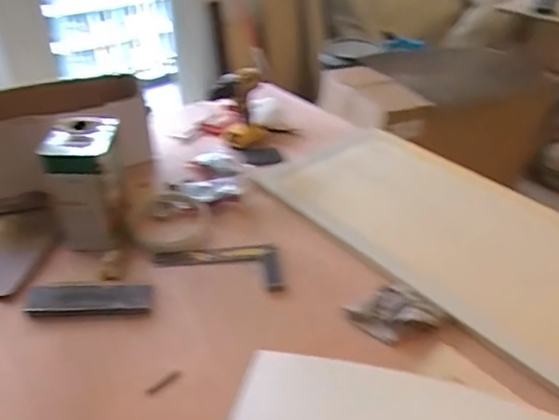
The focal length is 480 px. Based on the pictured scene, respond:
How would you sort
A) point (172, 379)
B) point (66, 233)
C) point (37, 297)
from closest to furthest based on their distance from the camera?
point (172, 379) → point (37, 297) → point (66, 233)

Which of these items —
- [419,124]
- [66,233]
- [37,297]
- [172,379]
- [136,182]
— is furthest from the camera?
[419,124]

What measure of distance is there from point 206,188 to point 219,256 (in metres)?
0.230

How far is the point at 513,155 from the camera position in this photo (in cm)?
208.6

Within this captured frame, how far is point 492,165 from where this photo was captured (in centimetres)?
210.0

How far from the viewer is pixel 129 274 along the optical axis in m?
0.937

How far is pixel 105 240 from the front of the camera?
947 millimetres

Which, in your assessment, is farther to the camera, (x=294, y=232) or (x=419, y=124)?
(x=419, y=124)

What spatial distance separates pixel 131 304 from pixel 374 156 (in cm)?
72.3

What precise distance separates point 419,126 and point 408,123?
6.2cm

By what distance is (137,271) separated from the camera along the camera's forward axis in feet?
3.095

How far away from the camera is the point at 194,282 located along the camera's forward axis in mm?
960

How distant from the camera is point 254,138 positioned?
135.6 centimetres

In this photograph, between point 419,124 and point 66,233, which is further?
point 419,124

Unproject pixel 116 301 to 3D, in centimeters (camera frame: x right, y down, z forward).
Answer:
(-29.2, 16.4, 86.5)

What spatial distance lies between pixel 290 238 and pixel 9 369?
23.72 inches

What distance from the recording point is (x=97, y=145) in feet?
3.126

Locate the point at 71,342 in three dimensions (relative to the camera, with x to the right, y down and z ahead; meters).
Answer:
(-0.395, 0.251, 0.919)

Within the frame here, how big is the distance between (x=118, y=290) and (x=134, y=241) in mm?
116

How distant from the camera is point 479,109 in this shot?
1.895 metres

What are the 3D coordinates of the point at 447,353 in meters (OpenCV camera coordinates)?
(0.276, 0.235, 0.795)

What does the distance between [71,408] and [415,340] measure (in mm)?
552

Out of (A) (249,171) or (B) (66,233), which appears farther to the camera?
(A) (249,171)
